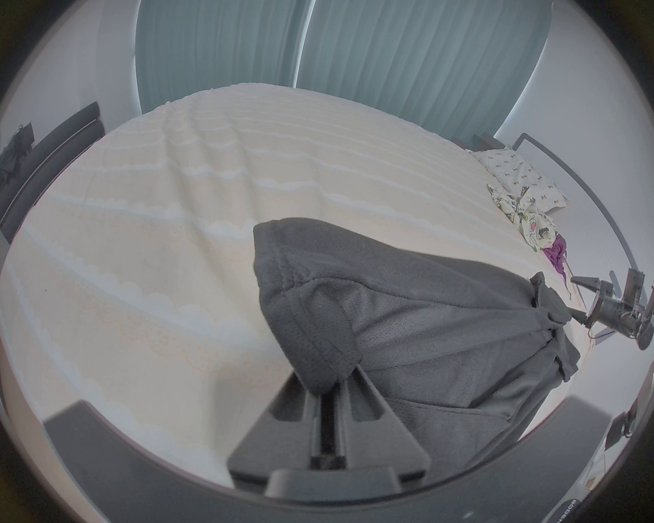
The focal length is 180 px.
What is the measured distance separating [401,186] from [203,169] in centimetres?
26.5

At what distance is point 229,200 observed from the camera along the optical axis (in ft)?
0.47

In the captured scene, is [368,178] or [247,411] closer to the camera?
[247,411]

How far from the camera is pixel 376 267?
0.426ft

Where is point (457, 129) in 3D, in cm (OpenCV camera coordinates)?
(118.0, -118.1, 110.9)

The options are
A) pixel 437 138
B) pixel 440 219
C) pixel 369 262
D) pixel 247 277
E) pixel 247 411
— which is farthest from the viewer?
pixel 437 138

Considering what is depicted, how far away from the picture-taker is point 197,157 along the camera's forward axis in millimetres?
171

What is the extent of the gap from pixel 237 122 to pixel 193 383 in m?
0.40

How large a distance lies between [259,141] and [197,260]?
0.716 feet

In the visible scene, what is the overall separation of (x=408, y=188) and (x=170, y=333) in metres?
0.32

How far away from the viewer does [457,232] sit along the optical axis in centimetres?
22.1

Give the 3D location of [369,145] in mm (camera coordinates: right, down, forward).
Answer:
(91, -244, 325)

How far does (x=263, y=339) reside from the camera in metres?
0.09

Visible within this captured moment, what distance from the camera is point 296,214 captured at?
0.505 feet

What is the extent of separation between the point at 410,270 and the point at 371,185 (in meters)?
0.14

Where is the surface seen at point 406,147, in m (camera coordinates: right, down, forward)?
(0.221, -0.311, 0.407)

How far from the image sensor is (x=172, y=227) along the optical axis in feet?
0.37

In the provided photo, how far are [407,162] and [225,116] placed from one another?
0.41 metres

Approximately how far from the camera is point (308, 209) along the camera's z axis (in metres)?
0.16

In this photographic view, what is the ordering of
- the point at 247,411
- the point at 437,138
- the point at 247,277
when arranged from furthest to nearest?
the point at 437,138 → the point at 247,277 → the point at 247,411

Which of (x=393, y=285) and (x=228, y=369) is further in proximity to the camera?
(x=393, y=285)

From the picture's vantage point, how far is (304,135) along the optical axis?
275 mm

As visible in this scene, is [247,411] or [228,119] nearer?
[247,411]
